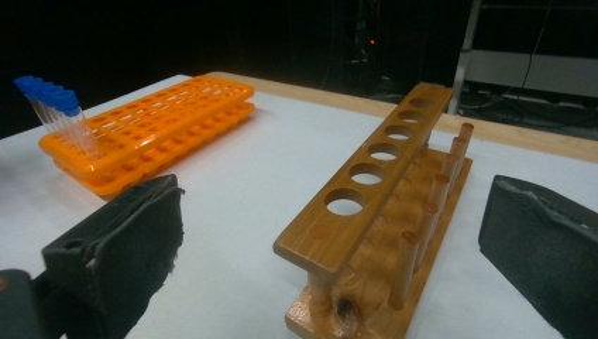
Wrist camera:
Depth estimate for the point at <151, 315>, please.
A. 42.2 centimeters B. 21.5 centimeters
B
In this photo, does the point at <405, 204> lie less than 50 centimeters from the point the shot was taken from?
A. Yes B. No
A
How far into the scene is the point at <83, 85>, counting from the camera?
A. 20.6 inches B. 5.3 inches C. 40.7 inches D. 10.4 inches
C
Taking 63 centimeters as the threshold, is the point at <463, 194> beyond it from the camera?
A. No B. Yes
A
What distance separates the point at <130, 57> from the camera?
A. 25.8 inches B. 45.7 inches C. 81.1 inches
B
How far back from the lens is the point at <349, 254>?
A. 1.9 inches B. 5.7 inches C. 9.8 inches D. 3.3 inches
B
